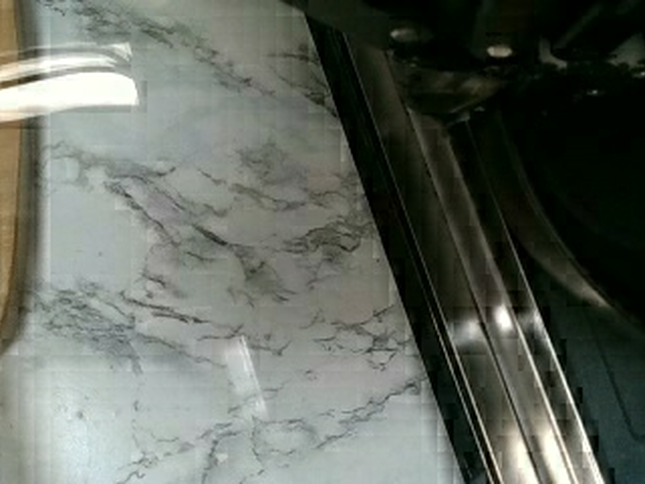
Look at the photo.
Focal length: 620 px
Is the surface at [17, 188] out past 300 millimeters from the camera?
No

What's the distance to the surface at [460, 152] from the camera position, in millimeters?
202 millimeters

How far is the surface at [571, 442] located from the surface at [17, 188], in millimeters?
183 millimeters

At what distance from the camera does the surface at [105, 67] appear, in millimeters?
221 millimeters

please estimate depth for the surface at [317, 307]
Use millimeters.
222 millimeters

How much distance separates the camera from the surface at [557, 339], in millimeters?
210 millimeters

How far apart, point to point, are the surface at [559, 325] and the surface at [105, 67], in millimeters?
181 millimeters

